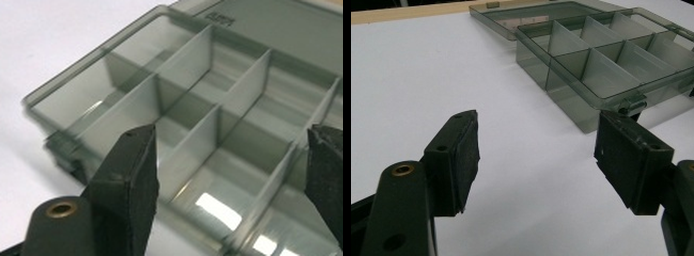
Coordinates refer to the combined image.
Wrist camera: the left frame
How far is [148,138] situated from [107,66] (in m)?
0.17

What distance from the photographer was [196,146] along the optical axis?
192 mm

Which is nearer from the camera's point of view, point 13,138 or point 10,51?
point 13,138

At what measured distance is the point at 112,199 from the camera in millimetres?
71

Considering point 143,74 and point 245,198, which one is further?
point 143,74

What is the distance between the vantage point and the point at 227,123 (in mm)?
195

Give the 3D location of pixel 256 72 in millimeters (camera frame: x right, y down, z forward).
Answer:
(56, -37, 217)

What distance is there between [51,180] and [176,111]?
91 mm

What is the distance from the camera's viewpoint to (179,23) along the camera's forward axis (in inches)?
10.34

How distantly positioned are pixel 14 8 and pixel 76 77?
18.0 centimetres

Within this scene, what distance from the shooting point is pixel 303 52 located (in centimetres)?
26.6

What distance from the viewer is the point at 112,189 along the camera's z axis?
70 millimetres

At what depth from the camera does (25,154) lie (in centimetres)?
23.4

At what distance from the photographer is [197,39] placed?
236 mm

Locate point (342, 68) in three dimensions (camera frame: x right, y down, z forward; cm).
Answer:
(13.4, -4.7, 25.1)

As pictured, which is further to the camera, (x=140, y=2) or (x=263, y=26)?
(x=140, y=2)

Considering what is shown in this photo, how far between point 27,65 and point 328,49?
0.832ft
